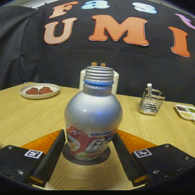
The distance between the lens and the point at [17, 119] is 258 millimetres.
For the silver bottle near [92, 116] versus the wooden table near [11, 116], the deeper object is the wooden table.
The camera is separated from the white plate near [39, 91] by 503 millimetres.
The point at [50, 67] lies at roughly 779 millimetres from the camera.
